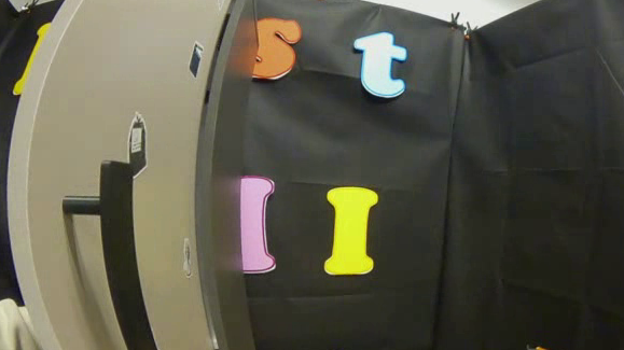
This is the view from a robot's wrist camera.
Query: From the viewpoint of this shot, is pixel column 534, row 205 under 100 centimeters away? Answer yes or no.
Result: Yes.
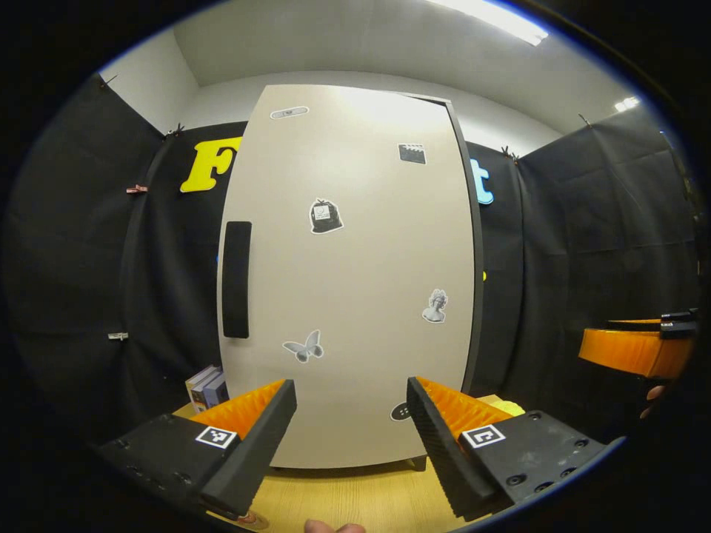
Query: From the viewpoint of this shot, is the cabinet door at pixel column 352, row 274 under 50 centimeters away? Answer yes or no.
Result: Yes.
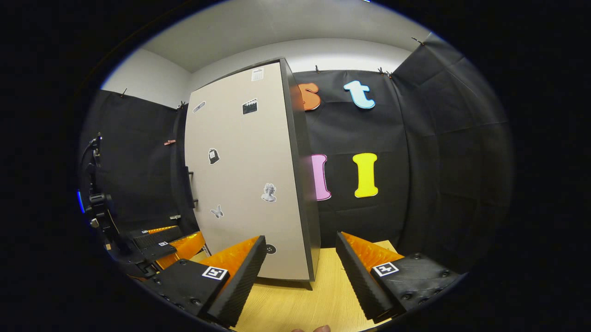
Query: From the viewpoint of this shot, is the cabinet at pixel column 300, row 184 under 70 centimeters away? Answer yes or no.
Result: Yes.
